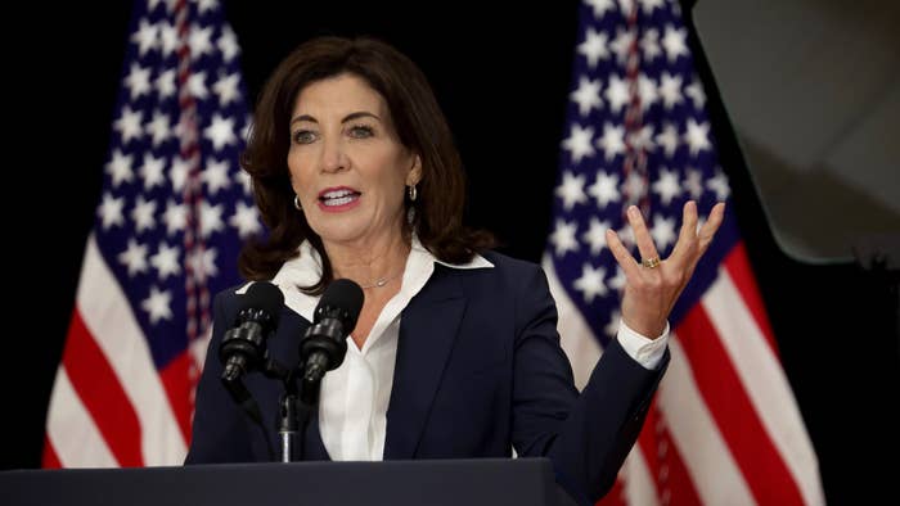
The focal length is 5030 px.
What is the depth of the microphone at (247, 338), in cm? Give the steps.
Edges: (265, 281), (233, 382)
Physical size across the line of sight ≈ 13.0 cm
Apparent size = sqrt((265 - 233)^2 + (382 - 281)^2) = 106 px
Distance from the camera = focal length * physical size / apparent size = 5030 * 13.0 / 106 = 616.9 cm
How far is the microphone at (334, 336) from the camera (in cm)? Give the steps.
Edges: (351, 281), (309, 383)
Physical size across the line of sight ≈ 13.5 cm
Apparent size = sqrt((351 - 309)^2 + (383 - 281)^2) = 110 px
Distance from the camera = focal length * physical size / apparent size = 5030 * 13.5 / 110 = 617.3 cm
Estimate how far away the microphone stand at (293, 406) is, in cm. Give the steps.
Edges: (272, 361), (286, 462)
Physical size across the line of sight ≈ 12.7 cm
Apparent size = sqrt((286 - 272)^2 + (462 - 361)^2) = 102 px
Distance from the camera = focal length * physical size / apparent size = 5030 * 12.7 / 102 = 626.3 cm
